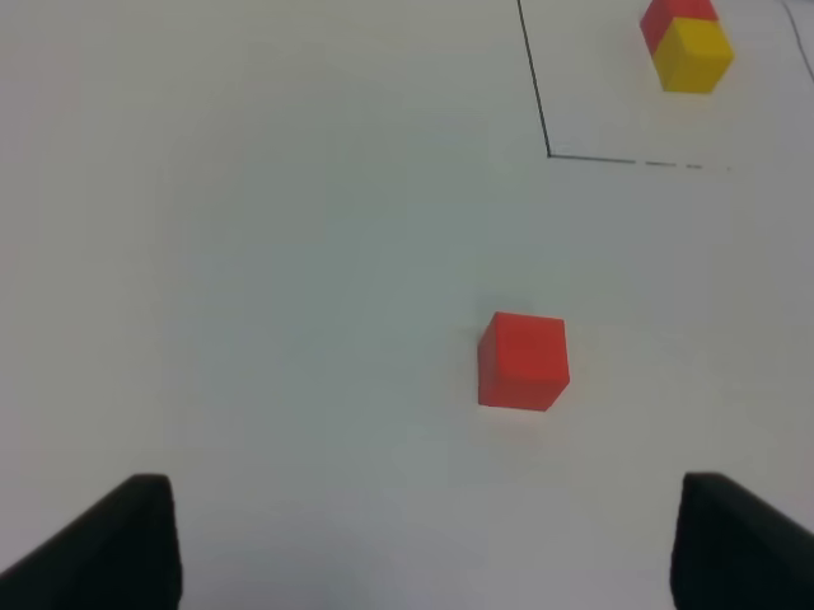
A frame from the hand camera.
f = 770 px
Horizontally in the image, is the yellow block at [693, 56] on the left or the right of the red block at [522, 348]?
right
Looking at this image, is the red block at [522, 348] too wide for a gripper whose fingers open to 9 centimetres?
no
In the photo, compared with the yellow block at [693, 56], is the red block at [522, 348] down or up?
down
